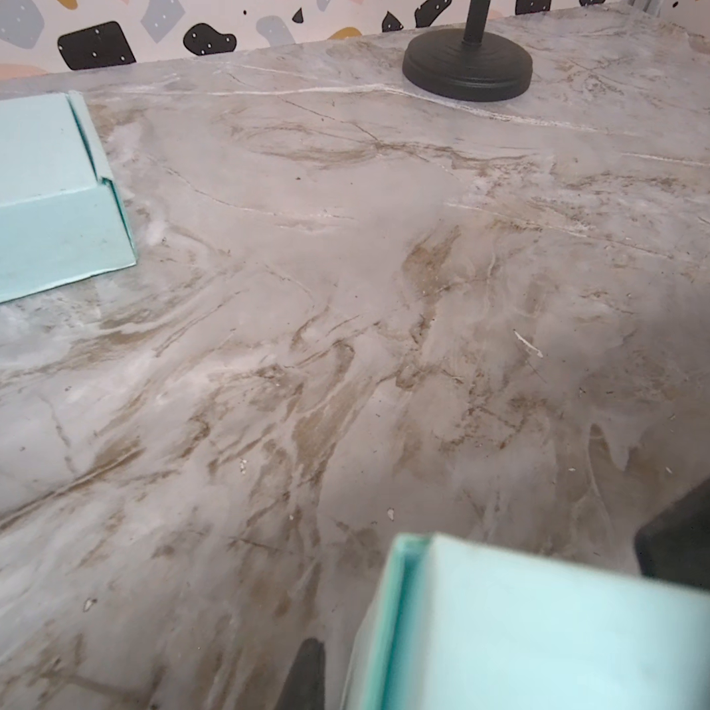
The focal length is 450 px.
On which side of the gripper's jaws does the black stand at column 463, row 64 appear in the photo, left or right? right
If the gripper moves 18 cm forward, will its fingertips overshoot the black stand at column 463, row 64? (Y/N) N
